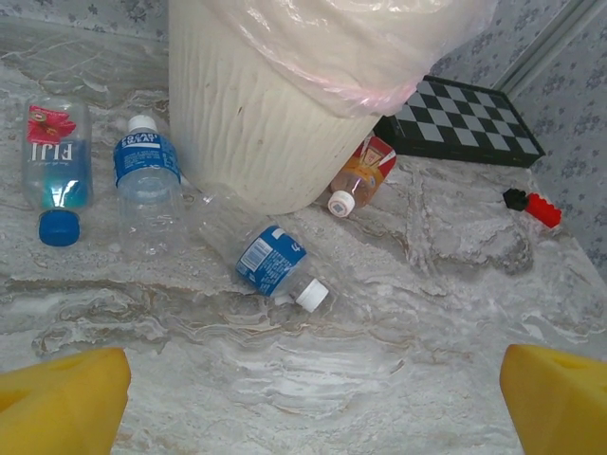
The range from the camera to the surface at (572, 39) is 29 inches.
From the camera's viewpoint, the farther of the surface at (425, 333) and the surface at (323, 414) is the surface at (425, 333).
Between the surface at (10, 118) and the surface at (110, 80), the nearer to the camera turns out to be the surface at (10, 118).
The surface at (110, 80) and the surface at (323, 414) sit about 19 inches from each other.
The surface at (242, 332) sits 15 inches from the camera.
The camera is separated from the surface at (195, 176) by 17 inches.
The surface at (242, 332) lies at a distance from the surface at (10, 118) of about 14 inches.
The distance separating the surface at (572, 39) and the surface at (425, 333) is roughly 28 inches.
